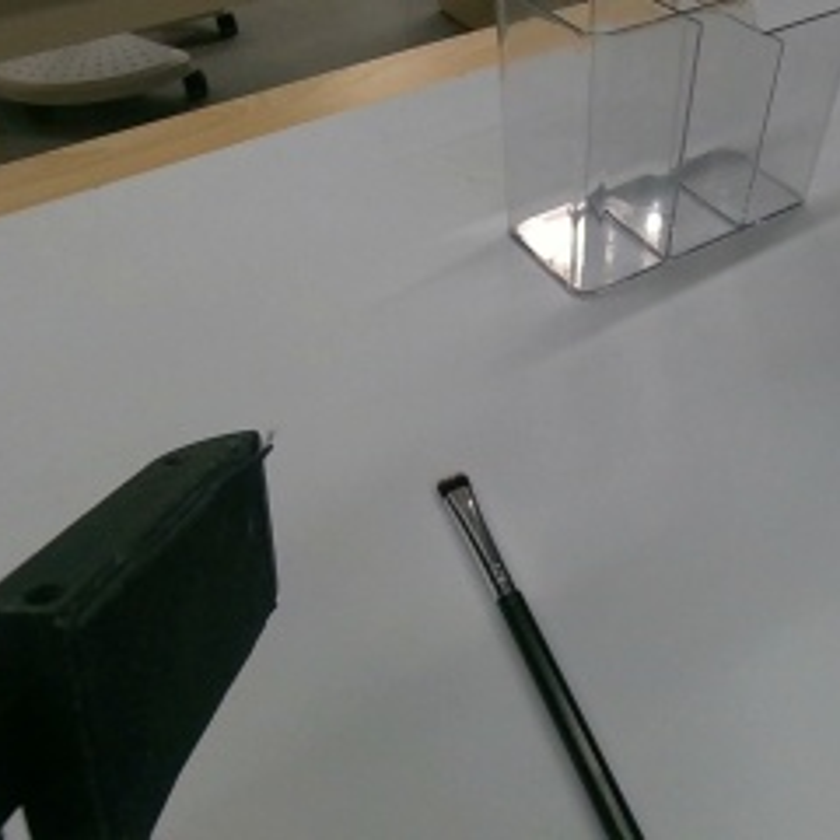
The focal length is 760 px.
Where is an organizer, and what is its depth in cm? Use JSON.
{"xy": [666, 92], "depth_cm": 25.1}
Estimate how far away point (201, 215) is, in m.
0.346
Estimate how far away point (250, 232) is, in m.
0.335
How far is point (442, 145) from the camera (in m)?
0.382
